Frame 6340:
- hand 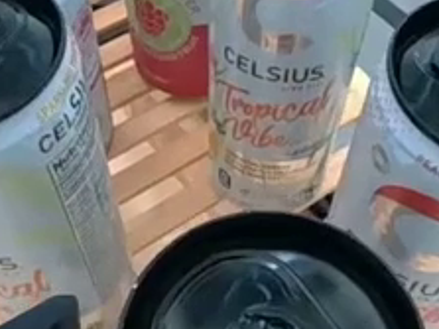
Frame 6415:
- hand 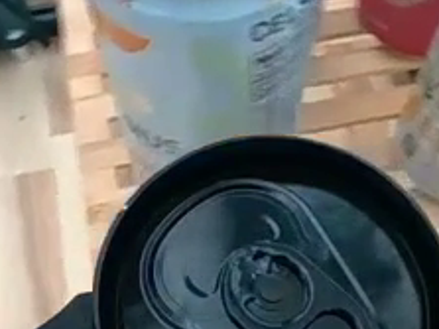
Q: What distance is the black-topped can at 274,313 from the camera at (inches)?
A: ~3.6 inches.
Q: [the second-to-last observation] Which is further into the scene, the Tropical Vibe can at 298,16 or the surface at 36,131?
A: The Tropical Vibe can at 298,16.
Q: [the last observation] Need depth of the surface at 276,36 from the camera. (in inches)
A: ~5.7 inches.
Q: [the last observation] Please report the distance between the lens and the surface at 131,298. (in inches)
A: ~3.7 inches.
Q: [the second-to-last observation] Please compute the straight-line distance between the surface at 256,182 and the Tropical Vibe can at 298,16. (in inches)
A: ~3.7 inches.
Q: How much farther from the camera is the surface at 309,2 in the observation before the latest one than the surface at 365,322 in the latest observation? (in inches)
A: 4.2 inches.
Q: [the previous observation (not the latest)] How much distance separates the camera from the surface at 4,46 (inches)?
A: ~6.0 inches.
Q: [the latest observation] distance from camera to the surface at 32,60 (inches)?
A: ~20.9 inches.
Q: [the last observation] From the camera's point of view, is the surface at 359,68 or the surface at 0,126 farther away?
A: The surface at 0,126.
